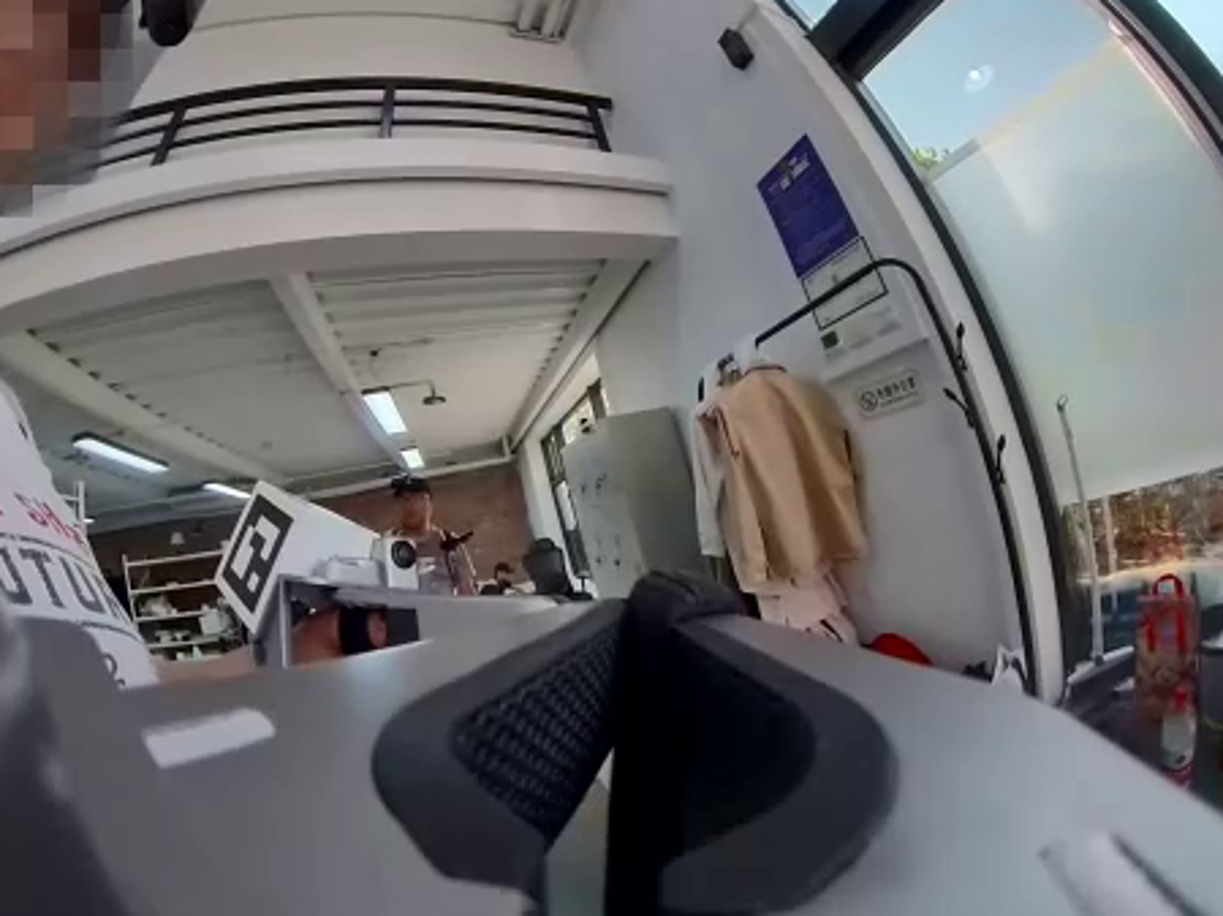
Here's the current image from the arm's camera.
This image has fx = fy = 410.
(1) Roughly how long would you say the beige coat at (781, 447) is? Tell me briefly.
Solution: 0.7 m end to end.
